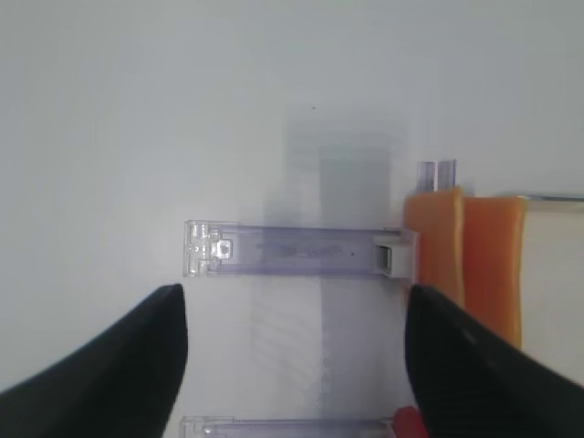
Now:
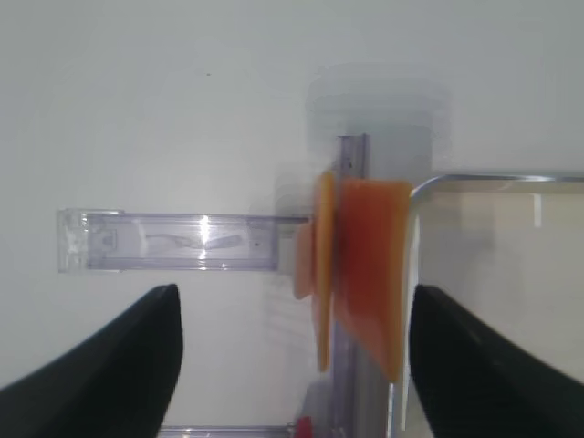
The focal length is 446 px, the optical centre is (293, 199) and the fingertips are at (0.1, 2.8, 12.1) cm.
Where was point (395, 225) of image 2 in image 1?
[516, 233]
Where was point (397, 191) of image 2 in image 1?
[515, 205]
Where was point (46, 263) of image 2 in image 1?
[170, 268]
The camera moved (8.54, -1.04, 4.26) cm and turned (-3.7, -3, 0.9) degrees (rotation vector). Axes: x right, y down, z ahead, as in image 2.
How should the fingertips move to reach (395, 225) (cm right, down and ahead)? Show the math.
Same point in image 1: (516, 233)
Lens distortion: small
With the camera's turn undone = (516, 233) rotated by (3.7, 3, -0.9) degrees = (546, 201)
Shift in x = 546 - 395 = 151 px
Pixels from centre = 546 - 293 = 253 px
Depth = (focal length · move right - pixels from centre · move ahead) / shift = (446 · 8.54 - 253 · 4.26) / 151 = (3808.84 - 1077.78) / 151 = 2731.06 / 151 = 18.1 cm
Right of the camera = (x - centre x) · depth / focal length = (395 - 293) · 18.1 / 446 = 4.1 cm
Down from the camera = (y - centre y) · depth / focal length = (225 - 199) · 18.1 / 446 = 1.1 cm
Offset = (right, down, depth) - fingertips = (4.1, 1.1, 18.1) - (0.1, 2.8, 12.1) = (4.0, -1.7, 6.0) cm
Between the fingers? no
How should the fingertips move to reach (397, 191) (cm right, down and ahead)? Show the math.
Same point in image 1: (515, 205)
Lens distortion: small
With the camera's turn undone = (515, 205) rotated by (3.7, 3, -0.9) degrees = (545, 172)
Shift in x = 545 - 397 = 148 px
Pixels from centre = 545 - 293 = 252 px
Depth = (focal length · move right - pixels from centre · move ahead) / shift = (446 · 8.54 - 252 · 4.26) / 148 = (3808.84 - 1073.52) / 148 = 2735.32 / 148 = 18.5 cm
Right of the camera = (x - centre x) · depth / focal length = (397 - 293) · 18.5 / 446 = 4.3 cm
Down from the camera = (y - centre y) · depth / focal length = (191 - 199) · 18.5 / 446 = -0.3 cm
Offset = (right, down, depth) - fingertips = (4.3, -0.3, 18.5) - (0.1, 2.8, 12.1) = (4.2, -3.1, 6.4) cm
Between the fingers? no
